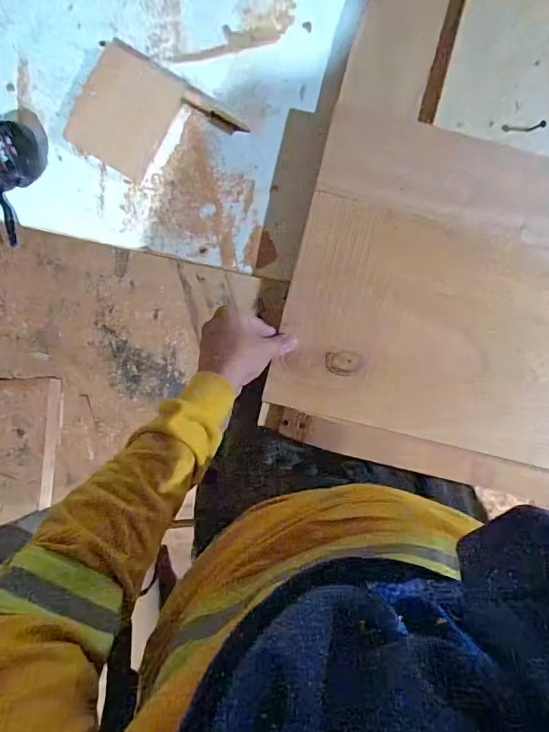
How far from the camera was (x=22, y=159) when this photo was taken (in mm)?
521

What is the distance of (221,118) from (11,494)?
1283mm

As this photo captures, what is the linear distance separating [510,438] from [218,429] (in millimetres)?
363

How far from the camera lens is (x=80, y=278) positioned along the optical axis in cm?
130.2

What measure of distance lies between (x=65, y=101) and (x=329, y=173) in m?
0.318

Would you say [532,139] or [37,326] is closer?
[532,139]

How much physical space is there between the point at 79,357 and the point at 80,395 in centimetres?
11.5

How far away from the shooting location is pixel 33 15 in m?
0.523

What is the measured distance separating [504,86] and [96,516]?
0.592 metres

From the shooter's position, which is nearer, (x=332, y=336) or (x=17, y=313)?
(x=332, y=336)

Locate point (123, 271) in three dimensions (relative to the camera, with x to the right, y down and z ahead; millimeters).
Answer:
(-425, -266, 1298)

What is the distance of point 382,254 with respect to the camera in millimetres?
524

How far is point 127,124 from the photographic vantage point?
0.535 m

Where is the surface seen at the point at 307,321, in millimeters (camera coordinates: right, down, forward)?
(37, -50, 529)

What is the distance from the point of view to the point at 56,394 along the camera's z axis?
134.3cm

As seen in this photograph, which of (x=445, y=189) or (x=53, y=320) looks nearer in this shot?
(x=445, y=189)

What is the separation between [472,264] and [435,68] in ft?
0.716

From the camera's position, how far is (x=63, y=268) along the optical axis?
1293 mm

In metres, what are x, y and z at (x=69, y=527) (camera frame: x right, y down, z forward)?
(-0.147, 0.116, 0.331)

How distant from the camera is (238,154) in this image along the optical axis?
541 millimetres

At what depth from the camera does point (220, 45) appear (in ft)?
1.740
